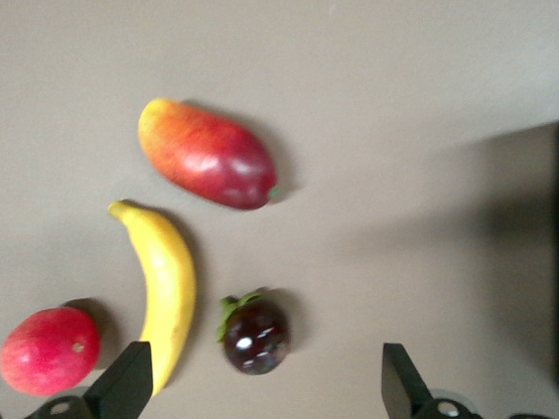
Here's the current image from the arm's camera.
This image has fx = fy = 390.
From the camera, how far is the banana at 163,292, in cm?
~33.1 cm.
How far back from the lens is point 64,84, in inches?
~14.2 in.
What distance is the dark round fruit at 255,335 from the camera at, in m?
~0.305 m.
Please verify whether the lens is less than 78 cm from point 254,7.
Yes.
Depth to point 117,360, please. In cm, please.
~13.3 cm.
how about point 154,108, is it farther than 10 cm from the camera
Yes.
